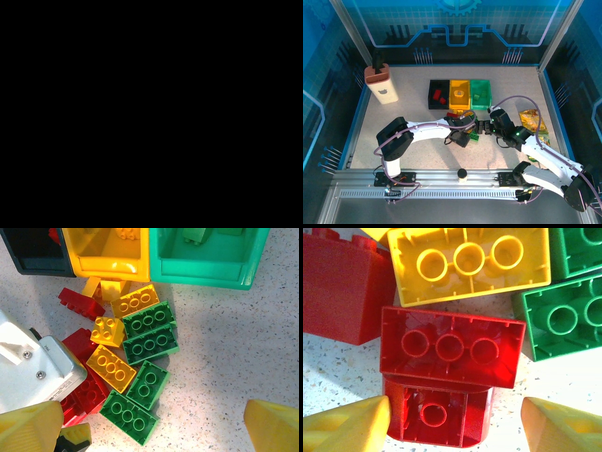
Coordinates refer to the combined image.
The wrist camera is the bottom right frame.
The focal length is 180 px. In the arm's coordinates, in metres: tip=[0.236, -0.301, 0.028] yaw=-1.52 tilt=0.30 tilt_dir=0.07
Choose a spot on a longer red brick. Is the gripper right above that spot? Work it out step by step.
Longer red brick: pixel (450, 347)
Spot straight below the gripper: (454, 406)
Error right in the image ~ -0.002 m
Error up in the image ~ 0.030 m
Image right, in the arm's axes = (cos(yaw), sin(yaw)) = (cos(-1.52), sin(-1.52)) = (0.051, -0.999)
Image up, in the arm's axes = (-sin(yaw), cos(yaw)) = (0.999, 0.051)
Move = error right * image right + error up * image up = -0.002 * (0.051, -0.999) + 0.030 * (0.999, 0.051) = (0.030, 0.004) m
Target = tip + move = (0.236, -0.301) + (0.030, 0.004) = (0.266, -0.297) m
Distance to move = sqrt(0.030**2 + 0.004**2) = 0.030 m
Lined up (within 0.02 m)? 0.030 >= 0.02, so no
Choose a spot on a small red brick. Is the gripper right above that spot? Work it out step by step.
Small red brick: pixel (436, 414)
Spot straight below the gripper: (454, 406)
Error right in the image ~ -0.009 m
Error up in the image ~ -0.005 m
Image right, in the arm's axes = (cos(yaw), sin(yaw)) = (cos(-1.52), sin(-1.52)) = (0.051, -0.999)
Image up, in the arm's axes = (-sin(yaw), cos(yaw)) = (0.999, 0.051)
Move = error right * image right + error up * image up = -0.009 * (0.051, -0.999) + (-0.005) * (0.999, 0.051) = (-0.005, 0.009) m
Target = tip + move = (0.236, -0.301) + (-0.005, 0.009) = (0.231, -0.292) m
Distance to move = sqrt((-0.005)**2 + 0.009**2) = 0.010 m
Lined up (within 0.02 m)? 0.010 < 0.02, so yes
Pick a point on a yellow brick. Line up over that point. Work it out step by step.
Yellow brick: pixel (471, 266)
Spot straight below the gripper: (454, 406)
Error right in the image ~ 0.008 m
Error up in the image ~ 0.070 m
Image right, in the arm's axes = (cos(yaw), sin(yaw)) = (cos(-1.52), sin(-1.52)) = (0.051, -0.999)
Image up, in the arm's axes = (-sin(yaw), cos(yaw)) = (0.999, 0.051)
Move = error right * image right + error up * image up = 0.008 * (0.051, -0.999) + 0.070 * (0.999, 0.051) = (0.070, -0.004) m
Target = tip + move = (0.236, -0.301) + (0.070, -0.004) = (0.306, -0.305) m
Distance to move = sqrt(0.070**2 + (-0.004)**2) = 0.070 m
Lined up already (within 0.02 m)? 0.070 >= 0.02, so no
